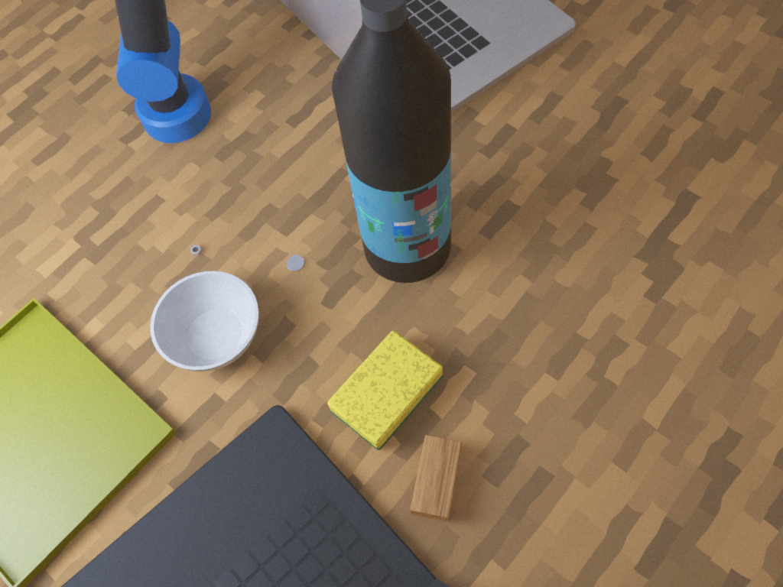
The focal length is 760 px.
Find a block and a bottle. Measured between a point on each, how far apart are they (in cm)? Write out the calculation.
Block: at (436, 478), depth: about 63.6 cm
Bottle: at (397, 142), depth: about 55.1 cm
Gap in the image plane: about 26.7 cm
Depth gap = 63.6 - 55.1 = 8.5 cm
Straight-line distance = sqrt(gap in the image plane^2 + depth gap^2) = sqrt(26.7^2 + 8.5^2) = 28.0 cm
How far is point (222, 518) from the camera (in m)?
0.639
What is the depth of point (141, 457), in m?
0.678
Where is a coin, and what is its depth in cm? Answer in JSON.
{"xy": [295, 263], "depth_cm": 76.0}
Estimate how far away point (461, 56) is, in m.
0.856
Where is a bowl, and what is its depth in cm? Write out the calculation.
Location: (205, 321)
Edge pixels: (151, 321), (258, 321)
Size in pixels = 258 - 151 = 107 px
Physical size: about 9.8 cm
Distance = focal length * physical size / size in pixels = 760 * 9.8 / 107 = 69.6 cm
